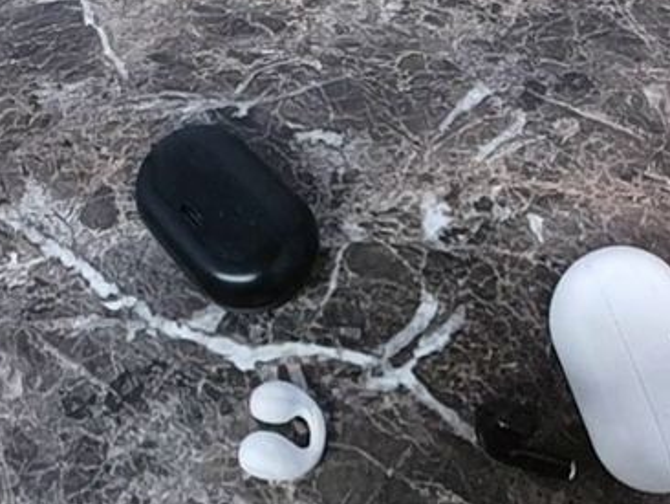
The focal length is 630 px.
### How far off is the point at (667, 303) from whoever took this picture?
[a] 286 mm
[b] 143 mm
[b] 143 mm

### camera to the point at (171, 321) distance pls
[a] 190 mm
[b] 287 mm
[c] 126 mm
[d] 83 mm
[a] 190 mm

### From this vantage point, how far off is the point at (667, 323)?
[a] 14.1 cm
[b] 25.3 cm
[a] 14.1 cm

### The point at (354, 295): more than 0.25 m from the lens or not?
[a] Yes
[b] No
[b] No

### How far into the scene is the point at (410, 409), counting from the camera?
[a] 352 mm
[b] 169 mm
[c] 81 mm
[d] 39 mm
[b] 169 mm

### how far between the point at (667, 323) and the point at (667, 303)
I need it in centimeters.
0.5 cm

